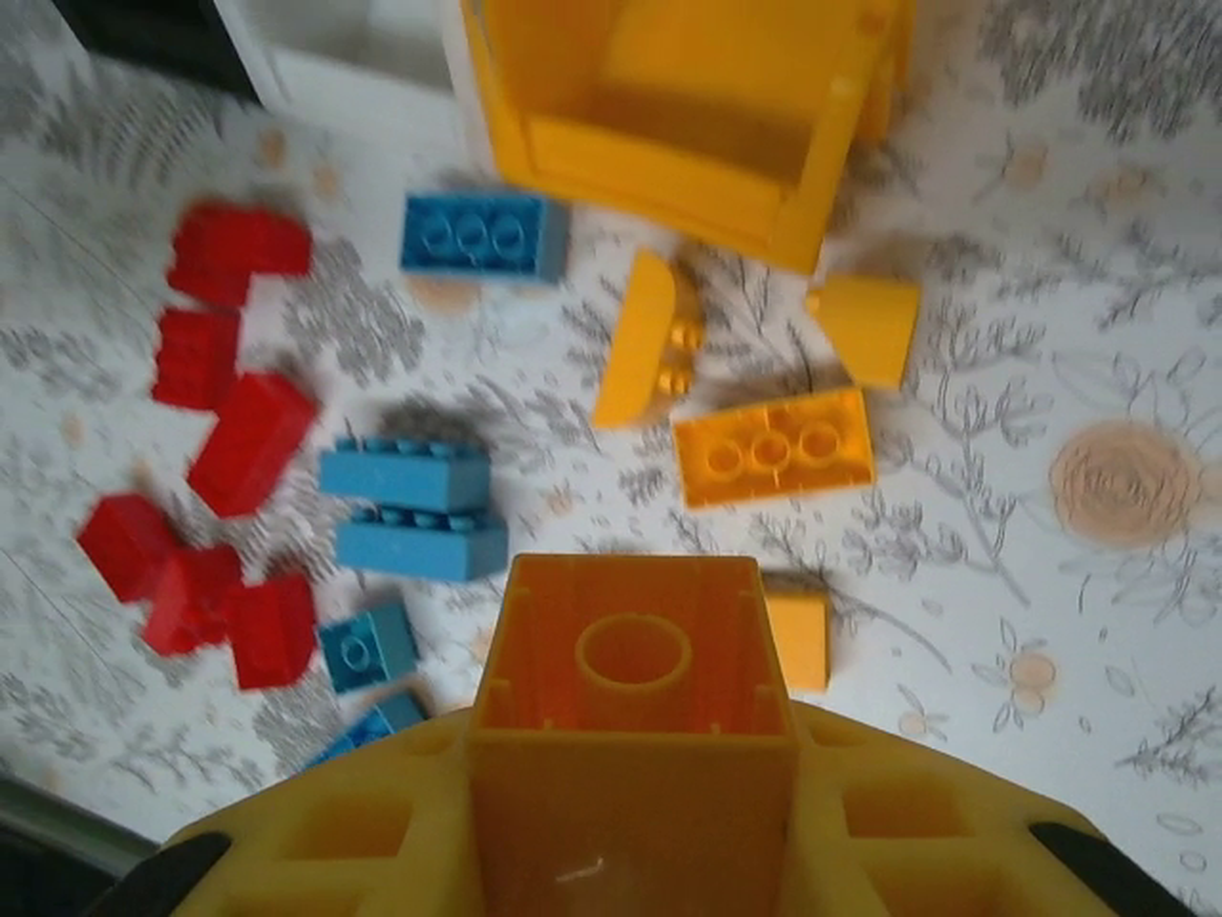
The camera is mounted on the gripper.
<question>Would you say the orange lego at (804, 444) is wider than 60 mm?
(A) No
(B) Yes</question>
<answer>(A) No</answer>
<question>Do you think the red lego at (264, 419) is too wide for the gripper fingers if they open to 51 mm?
(A) No
(B) Yes</question>
<answer>(A) No</answer>
<question>To put the orange lego at (804, 444) where the red lego at (264, 419) is, should it go right or left in the photo?
(A) left
(B) right</question>
<answer>(A) left</answer>
